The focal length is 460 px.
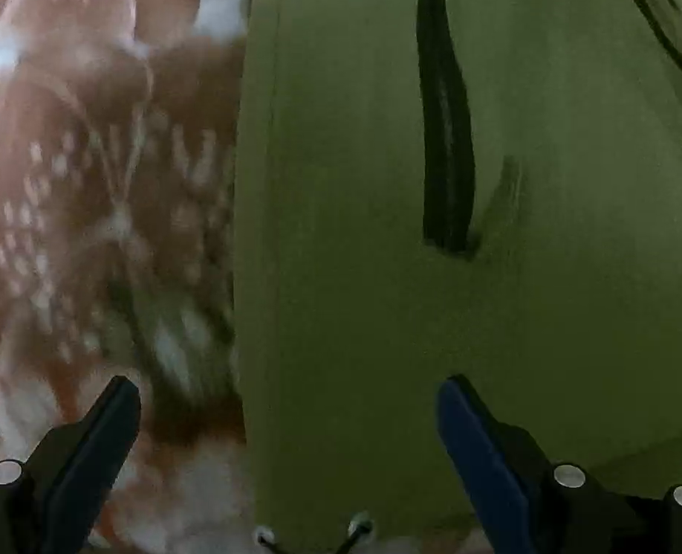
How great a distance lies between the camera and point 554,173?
183mm

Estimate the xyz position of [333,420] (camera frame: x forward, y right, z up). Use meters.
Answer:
(0.138, -0.002, -0.045)

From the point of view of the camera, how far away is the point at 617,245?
0.179 m

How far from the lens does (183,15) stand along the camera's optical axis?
0.173 m

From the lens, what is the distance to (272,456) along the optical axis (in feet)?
0.434

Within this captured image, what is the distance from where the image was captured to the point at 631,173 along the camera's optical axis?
7.78 inches

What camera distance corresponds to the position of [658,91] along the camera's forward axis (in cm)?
23.1

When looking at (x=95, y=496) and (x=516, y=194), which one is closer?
(x=95, y=496)

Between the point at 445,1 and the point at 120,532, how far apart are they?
27.5 cm

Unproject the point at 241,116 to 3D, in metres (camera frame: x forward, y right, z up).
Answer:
(0.159, -0.036, 0.059)

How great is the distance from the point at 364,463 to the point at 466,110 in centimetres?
14.5

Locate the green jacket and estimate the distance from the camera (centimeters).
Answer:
[503, 221], 17.0 centimeters

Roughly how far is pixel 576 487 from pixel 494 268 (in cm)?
10.2

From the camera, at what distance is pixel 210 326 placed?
14.1 cm

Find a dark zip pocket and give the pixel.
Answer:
(443, 110)

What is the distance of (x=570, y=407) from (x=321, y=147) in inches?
5.38

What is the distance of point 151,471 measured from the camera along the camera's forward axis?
12.5 cm

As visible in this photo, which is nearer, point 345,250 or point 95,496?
point 95,496

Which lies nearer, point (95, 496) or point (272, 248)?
point (95, 496)
